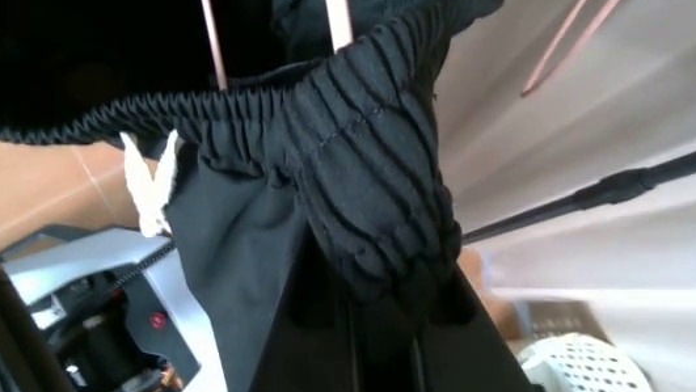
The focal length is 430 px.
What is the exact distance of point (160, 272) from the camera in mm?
884

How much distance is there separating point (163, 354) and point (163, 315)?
0.266ft

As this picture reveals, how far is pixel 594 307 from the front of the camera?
99.5 cm

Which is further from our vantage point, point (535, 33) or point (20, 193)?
point (20, 193)

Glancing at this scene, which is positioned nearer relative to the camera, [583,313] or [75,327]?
[75,327]

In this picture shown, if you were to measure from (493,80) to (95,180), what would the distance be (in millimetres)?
1049

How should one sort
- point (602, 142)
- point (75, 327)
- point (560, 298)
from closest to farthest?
point (602, 142) → point (75, 327) → point (560, 298)

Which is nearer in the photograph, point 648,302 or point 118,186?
point 648,302

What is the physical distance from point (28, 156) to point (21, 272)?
44.5 centimetres

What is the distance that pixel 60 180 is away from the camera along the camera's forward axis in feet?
3.679

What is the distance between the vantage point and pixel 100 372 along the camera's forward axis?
85.3 centimetres

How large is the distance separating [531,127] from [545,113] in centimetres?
5.9

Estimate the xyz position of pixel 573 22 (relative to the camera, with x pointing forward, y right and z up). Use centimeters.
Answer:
(63.6, 32.7, 25.2)

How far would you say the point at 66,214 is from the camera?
1.103m

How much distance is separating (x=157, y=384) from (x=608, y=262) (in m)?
1.000

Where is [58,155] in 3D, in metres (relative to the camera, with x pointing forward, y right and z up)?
(1.135, -0.803, 0.113)

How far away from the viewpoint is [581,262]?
92.8 centimetres

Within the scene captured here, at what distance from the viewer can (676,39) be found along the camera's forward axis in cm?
55.6

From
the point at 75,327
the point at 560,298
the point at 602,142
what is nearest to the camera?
the point at 602,142

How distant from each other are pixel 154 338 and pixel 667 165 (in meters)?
0.902

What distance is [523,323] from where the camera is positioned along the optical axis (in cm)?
129.1

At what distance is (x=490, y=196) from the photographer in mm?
1085

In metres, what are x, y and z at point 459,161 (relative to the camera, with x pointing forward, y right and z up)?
(1.039, 0.266, 0.081)
